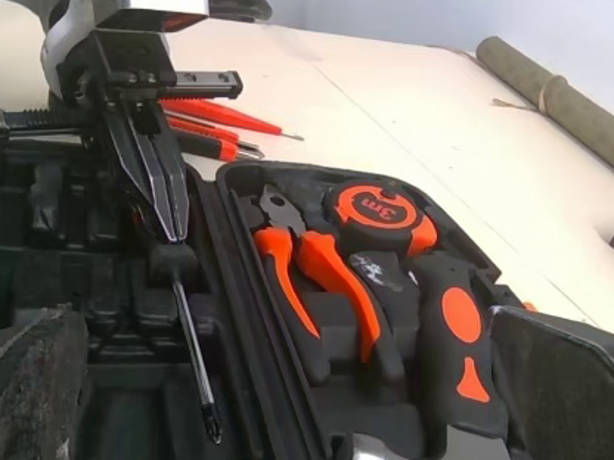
farther one between the point at 403,167 and the point at 325,187: the point at 403,167
farther one between the point at 241,445 and the point at 136,31: the point at 136,31
farther one between the point at 301,431 and the point at 440,385: the point at 440,385
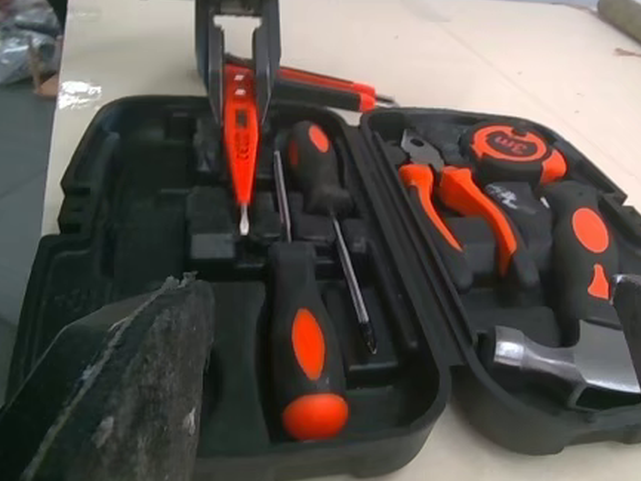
farther one between the point at 465,360 and the point at 169,478: the point at 465,360
farther one between the point at 357,169 and the point at 526,444: the point at 357,169
farther one between the point at 261,456 and the point at 347,363: the point at 347,363
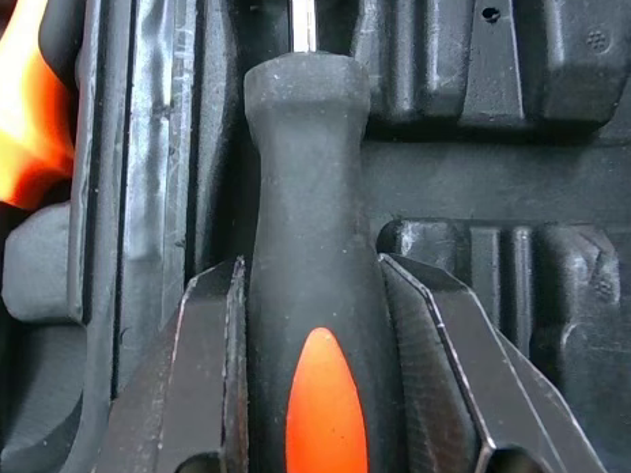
farther one between the point at 578,442 and the point at 433,44: the point at 433,44
farther one between the point at 280,249 and the point at 490,18: the point at 490,18
farther one between the point at 475,374 and the point at 193,263: the point at 193,263
